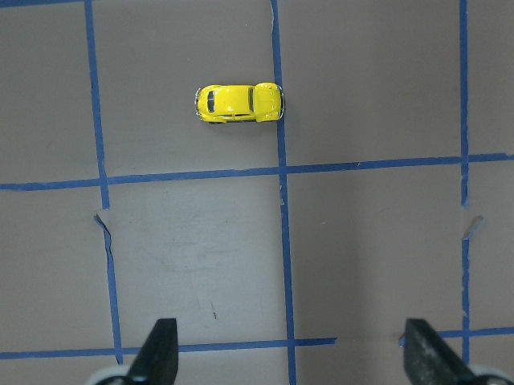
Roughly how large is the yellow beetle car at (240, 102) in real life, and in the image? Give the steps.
Real size ≈ 11.1 cm
Endpoints: (195, 105), (283, 101)
Apparent size = √((283 - 195)² + (105 - 101)²) = 88 px
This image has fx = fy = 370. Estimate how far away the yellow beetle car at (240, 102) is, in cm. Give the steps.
Distance from the camera = focal length · real size / apparent size = 370 · 11.1 / 88 = 46.7 cm
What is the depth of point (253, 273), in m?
0.510
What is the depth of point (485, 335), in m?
0.515
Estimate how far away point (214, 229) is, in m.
0.505
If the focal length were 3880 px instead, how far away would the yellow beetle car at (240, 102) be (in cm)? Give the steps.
Distance from the camera = focal length · real size / apparent size = 3880 · 11.1 / 88 = 489.4 cm
